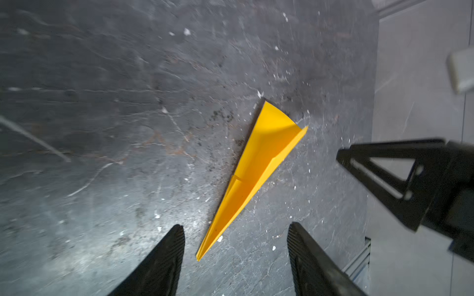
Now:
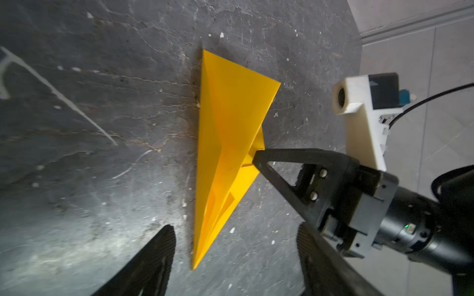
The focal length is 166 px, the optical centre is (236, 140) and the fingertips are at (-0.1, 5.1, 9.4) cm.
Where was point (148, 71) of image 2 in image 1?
[99, 81]
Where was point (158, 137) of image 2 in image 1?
[118, 149]
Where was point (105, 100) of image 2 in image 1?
[51, 116]
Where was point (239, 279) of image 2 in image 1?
[233, 288]
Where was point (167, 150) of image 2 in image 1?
[130, 162]
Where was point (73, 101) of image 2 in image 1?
[16, 121]
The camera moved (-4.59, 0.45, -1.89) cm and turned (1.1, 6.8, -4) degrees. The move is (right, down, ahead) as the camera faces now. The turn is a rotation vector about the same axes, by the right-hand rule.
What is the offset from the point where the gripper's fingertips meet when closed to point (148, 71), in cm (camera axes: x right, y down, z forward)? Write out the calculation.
Match in image 1: (99, 81)
Lens distortion: small
Corrected for the turn = (99, 81) rotated by (-1.1, -6.8, 4) degrees = (69, 67)
Shift in x = 69 - 148 = -79 px
Pixels from centre = 69 - 236 = -167 px
Depth = (focal length × move right - pixels from centre × move ahead) / shift = (166 × (-4.59) - (-167) × (-1.89)) / (-79) = (-761.94 - 315.63) / (-79) = -1077.57 / (-79) = 13.6 cm
Right of the camera ≈ -7.2 cm
Down from the camera ≈ -5.3 cm
Offset = (right, down, depth) - fingertips = (-7.2, -5.3, 13.6) - (-0.1, 5.1, 9.4) = (-7.1, -10.4, 4.2) cm
If I closed now, would that point be between the fingertips? no
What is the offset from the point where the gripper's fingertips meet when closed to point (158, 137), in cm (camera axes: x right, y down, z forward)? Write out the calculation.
Match in image 1: (118, 149)
Lens distortion: small
Corrected for the turn = (118, 149) rotated by (-1.1, -6.8, 4) degrees = (85, 143)
Shift in x = 85 - 158 = -73 px
Pixels from centre = 85 - 236 = -151 px
Depth = (focal length × move right - pixels from centre × move ahead) / shift = (166 × (-4.59) - (-151) × (-1.89)) / (-73) = (-761.94 - 285.39) / (-73) = -1047.33 / (-73) = 14.3 cm
Right of the camera = (x - centre x) × depth / focal length = (158 - 236) × 14.3 / 166 = -6.7 cm
Down from the camera = (y - centre y) × depth / focal length = (137 - 140) × 14.3 / 166 = -0.3 cm
Offset = (right, down, depth) - fingertips = (-6.7, -0.3, 14.3) - (-0.1, 5.1, 9.4) = (-6.6, -5.4, 4.9) cm
If I closed now, would that point be between the fingertips? no
